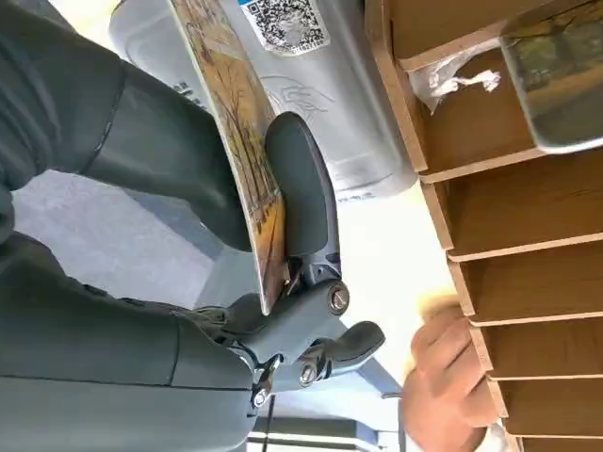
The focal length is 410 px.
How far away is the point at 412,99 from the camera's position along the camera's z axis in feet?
0.356

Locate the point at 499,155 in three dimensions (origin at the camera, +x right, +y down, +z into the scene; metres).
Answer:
(0.049, -0.018, 0.102)

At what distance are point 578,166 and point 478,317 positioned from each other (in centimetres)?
5.5

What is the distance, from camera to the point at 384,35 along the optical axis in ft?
0.321

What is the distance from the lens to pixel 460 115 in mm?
115

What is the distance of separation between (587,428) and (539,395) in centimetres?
1.7

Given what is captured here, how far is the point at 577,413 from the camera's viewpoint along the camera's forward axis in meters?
0.147

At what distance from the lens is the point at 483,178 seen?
0.133 metres

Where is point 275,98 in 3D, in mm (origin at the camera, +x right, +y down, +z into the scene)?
(-10, -50, 161)

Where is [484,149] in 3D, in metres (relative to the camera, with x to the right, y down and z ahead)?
(0.047, -0.020, 0.105)

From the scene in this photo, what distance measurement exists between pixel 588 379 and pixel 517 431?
33 mm

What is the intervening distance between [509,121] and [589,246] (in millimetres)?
56

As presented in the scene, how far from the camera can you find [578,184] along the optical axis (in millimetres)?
116

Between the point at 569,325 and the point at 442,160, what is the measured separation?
83 millimetres

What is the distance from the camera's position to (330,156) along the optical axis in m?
0.186

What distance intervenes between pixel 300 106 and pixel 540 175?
9.0 centimetres

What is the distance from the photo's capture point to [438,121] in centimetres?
11.7

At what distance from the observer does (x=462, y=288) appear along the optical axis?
0.129 m
